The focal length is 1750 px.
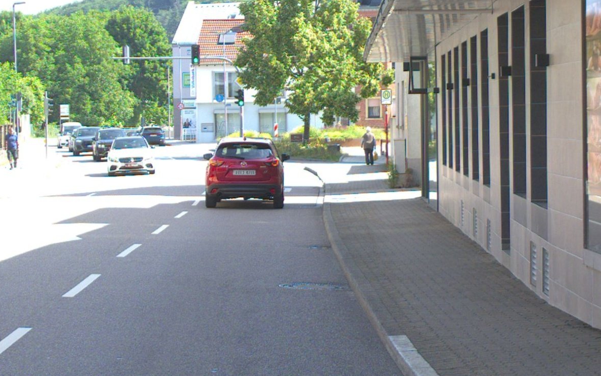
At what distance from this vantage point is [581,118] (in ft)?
46.0

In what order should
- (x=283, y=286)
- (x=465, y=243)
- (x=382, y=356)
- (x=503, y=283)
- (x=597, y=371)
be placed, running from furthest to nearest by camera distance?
1. (x=465, y=243)
2. (x=283, y=286)
3. (x=503, y=283)
4. (x=382, y=356)
5. (x=597, y=371)

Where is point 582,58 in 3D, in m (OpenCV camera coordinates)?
(2.21, -1.01, 13.78)

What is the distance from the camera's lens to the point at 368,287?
18628 millimetres

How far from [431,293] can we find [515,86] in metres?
4.14

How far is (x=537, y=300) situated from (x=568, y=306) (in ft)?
4.00

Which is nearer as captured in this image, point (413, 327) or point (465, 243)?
point (413, 327)

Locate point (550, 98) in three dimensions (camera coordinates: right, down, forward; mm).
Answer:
(2360, -836, 16647)

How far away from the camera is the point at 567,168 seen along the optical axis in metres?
14.8

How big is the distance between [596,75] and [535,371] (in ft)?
9.80

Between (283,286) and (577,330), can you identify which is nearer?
(577,330)

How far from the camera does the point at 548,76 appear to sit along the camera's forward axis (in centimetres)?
1715

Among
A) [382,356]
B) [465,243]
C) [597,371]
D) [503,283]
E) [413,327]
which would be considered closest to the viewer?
[597,371]

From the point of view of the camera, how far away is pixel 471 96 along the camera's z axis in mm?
28441

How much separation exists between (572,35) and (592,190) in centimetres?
159

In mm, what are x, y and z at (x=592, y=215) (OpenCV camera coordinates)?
(2223, 205, 13451)

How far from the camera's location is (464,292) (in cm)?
1707

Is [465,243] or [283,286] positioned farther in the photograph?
[465,243]

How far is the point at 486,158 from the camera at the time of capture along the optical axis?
82.9 feet

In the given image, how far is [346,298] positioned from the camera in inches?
712

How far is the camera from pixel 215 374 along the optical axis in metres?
12.2

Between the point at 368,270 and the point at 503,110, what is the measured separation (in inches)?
104

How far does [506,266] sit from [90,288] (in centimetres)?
486
